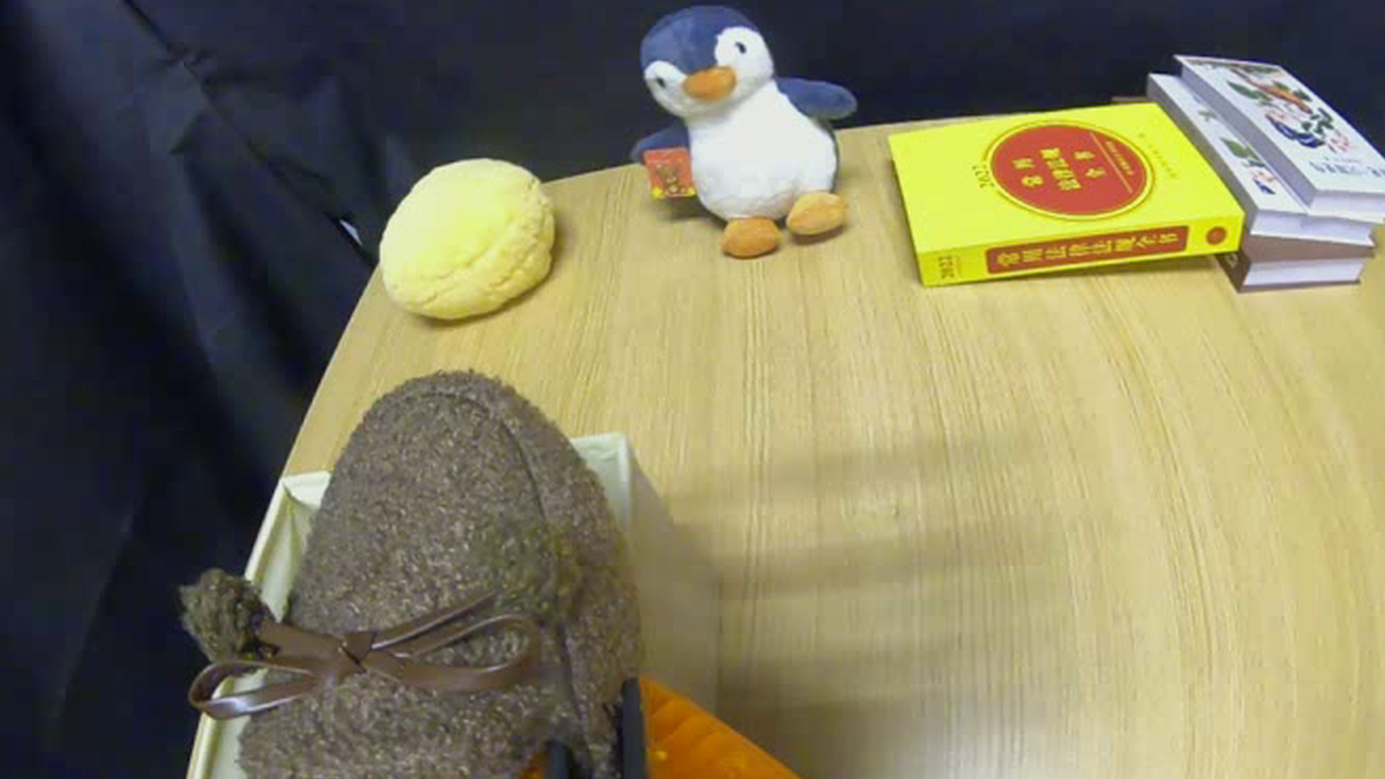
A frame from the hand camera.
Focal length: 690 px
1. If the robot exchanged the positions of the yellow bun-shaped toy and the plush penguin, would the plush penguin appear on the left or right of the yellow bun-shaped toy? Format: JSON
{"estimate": "left"}
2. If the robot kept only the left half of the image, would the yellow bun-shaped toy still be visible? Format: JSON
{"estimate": "yes"}
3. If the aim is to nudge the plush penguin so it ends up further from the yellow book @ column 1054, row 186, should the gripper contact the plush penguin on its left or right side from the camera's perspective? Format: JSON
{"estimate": "right"}
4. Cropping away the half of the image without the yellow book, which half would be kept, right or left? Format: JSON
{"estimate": "right"}
